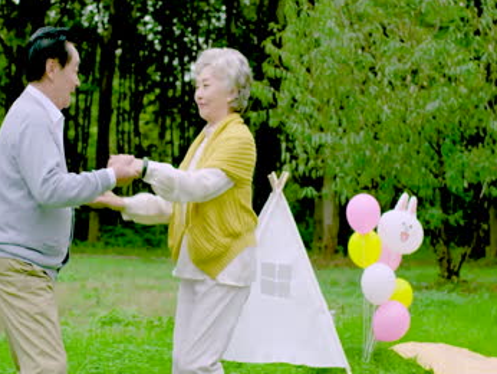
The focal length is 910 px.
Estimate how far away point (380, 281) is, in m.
7.398
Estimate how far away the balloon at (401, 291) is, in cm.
776.2
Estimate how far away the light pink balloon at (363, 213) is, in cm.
748.8
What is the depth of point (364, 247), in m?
7.680
